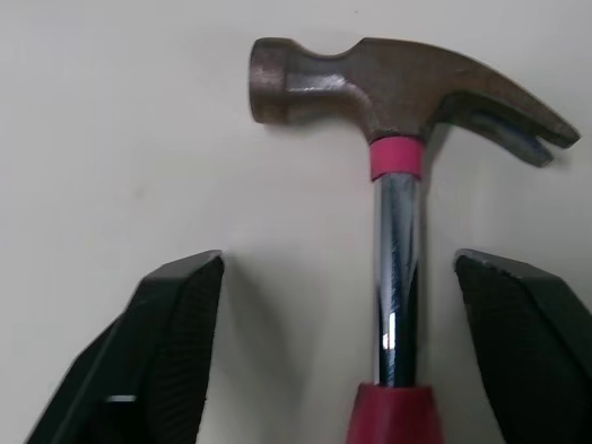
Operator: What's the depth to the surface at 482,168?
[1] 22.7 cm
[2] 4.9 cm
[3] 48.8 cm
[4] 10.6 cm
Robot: 4
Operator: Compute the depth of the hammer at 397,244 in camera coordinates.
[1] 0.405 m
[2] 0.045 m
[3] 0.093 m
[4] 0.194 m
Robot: 3
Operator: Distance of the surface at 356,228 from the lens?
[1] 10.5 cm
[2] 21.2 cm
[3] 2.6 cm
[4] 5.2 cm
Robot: 1
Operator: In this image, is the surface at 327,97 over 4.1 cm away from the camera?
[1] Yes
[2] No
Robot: 1
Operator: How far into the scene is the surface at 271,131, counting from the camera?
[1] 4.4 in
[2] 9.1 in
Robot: 1
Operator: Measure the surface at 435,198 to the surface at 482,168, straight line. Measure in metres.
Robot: 0.014 m
